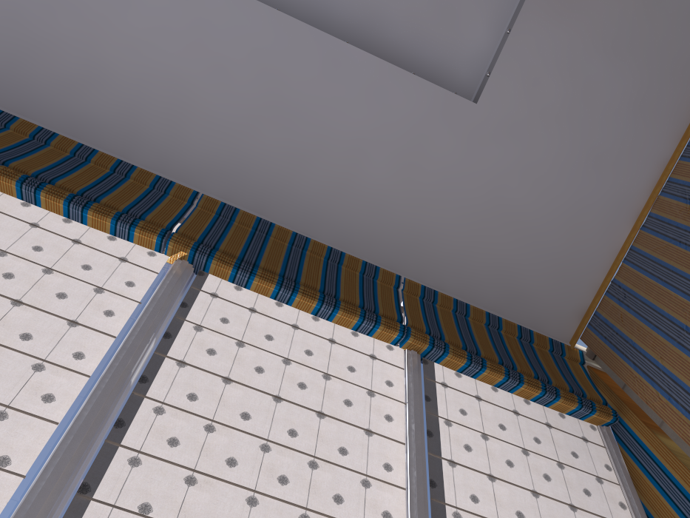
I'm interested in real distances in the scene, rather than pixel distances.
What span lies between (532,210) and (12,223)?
3.35m

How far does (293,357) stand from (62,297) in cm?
121

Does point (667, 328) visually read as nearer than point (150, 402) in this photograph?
No

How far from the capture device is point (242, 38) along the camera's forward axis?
4383mm

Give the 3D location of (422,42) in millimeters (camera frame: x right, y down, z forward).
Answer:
(548, -1524, 4639)

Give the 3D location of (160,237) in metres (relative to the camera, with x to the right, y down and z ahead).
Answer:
(-1.07, -0.13, 3.83)

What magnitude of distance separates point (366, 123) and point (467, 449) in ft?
7.44

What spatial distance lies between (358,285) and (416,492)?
167 centimetres

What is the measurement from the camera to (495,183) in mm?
4672

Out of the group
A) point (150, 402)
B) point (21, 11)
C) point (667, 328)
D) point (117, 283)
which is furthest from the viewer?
point (21, 11)

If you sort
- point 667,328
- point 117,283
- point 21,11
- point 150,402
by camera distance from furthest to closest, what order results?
1. point 21,11
2. point 667,328
3. point 117,283
4. point 150,402

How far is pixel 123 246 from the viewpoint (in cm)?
385

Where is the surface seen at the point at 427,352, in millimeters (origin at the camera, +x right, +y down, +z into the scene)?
(515, 586, 4086)

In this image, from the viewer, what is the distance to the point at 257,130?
4.53 metres

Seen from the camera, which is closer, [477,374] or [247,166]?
[477,374]

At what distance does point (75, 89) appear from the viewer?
14.6 feet

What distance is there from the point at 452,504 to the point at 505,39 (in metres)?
3.04

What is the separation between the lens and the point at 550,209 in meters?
4.73

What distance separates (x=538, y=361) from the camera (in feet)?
15.0

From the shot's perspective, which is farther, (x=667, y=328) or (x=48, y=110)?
(x=48, y=110)

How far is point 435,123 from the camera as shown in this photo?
4.56 meters

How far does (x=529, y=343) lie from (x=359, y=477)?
2.21 m

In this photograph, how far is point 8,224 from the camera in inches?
141
